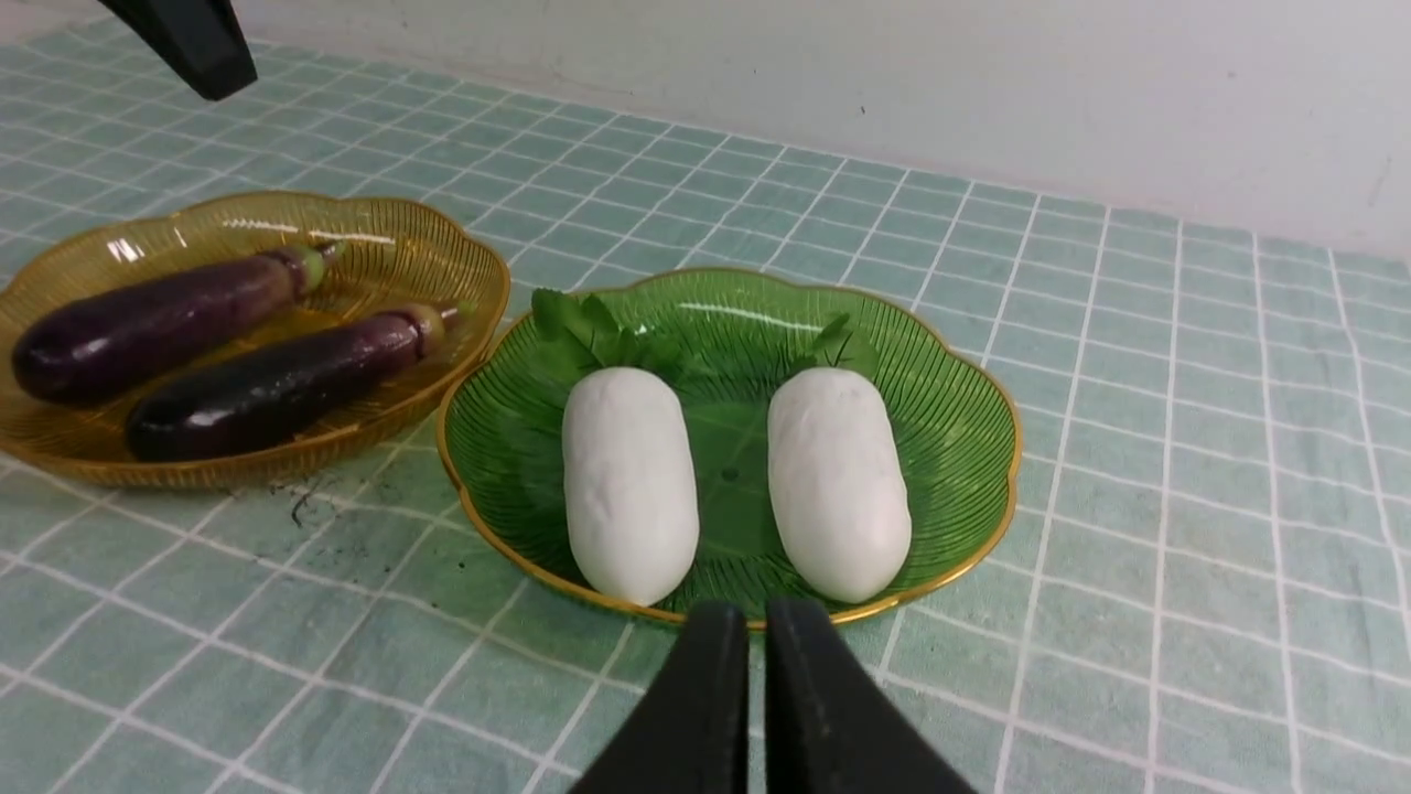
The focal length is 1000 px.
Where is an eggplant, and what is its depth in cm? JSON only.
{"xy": [125, 334], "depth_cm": 47.0}
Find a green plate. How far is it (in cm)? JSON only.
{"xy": [742, 318], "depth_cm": 52.2}
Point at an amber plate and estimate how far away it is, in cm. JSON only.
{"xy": [413, 260], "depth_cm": 58.3}
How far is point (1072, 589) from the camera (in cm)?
42.4
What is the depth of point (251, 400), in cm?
44.3
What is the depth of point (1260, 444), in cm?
50.7
